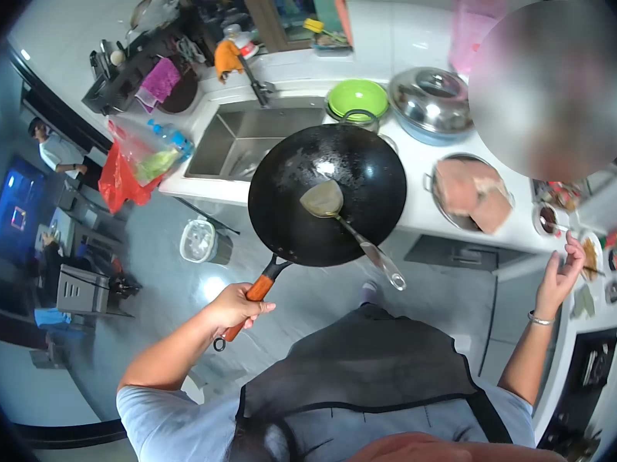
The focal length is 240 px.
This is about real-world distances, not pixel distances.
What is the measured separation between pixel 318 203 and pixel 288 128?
67.8 cm

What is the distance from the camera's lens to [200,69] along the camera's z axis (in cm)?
101.8

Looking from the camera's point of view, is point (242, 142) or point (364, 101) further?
point (242, 142)

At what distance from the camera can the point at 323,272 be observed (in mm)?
1446

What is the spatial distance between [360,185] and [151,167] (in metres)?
0.86

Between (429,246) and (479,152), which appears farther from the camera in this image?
(429,246)

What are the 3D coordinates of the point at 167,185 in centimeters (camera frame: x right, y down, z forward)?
(-67.5, -21.3, 97.7)

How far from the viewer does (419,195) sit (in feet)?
2.41

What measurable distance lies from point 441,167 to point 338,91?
45.7 centimetres

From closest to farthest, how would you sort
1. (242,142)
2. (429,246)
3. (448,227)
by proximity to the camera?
1. (448,227)
2. (429,246)
3. (242,142)

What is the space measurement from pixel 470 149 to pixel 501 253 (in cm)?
91.9

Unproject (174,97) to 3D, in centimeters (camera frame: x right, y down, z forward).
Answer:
(-61.8, -60.3, 82.8)

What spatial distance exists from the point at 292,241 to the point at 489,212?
21.46 inches

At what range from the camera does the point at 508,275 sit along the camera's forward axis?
1.05 meters

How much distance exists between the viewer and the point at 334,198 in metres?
0.57

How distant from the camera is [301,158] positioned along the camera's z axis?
58.6cm

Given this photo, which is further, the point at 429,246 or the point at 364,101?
the point at 429,246

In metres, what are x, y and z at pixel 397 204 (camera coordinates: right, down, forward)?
(0.174, -0.052, 0.439)

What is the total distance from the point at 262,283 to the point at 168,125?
0.90 meters

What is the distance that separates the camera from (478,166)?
0.56m

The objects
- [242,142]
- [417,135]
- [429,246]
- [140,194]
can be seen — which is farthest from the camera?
[242,142]

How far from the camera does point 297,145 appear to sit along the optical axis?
57.0 centimetres

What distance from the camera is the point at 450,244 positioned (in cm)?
104.8
